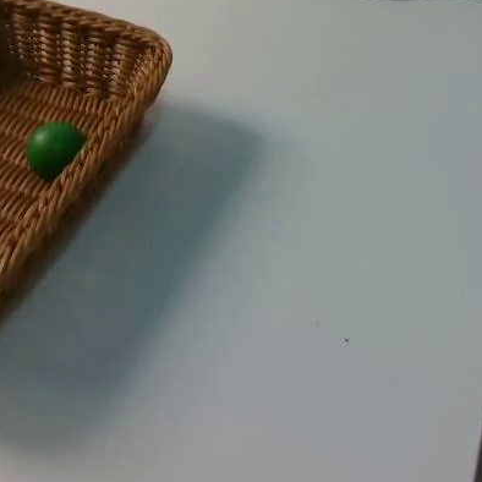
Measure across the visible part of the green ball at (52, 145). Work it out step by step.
Real size ≈ 4.2 cm
Opposite edges: (30, 167), (73, 125)
Size in the image = √((73 − 30)² + (167 − 125)²) = 60 px
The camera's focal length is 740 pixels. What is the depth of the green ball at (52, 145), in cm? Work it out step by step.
Distance = focal length × real size ÷ size in the image = 740 × 4.2 ÷ 60 = 51.8 cm
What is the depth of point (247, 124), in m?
0.602
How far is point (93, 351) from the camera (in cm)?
45.2
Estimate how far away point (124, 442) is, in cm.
41.4
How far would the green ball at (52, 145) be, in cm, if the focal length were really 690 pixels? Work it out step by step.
Distance = focal length × real size ÷ size in the image = 690 × 4.2 ÷ 60 = 48.3 cm
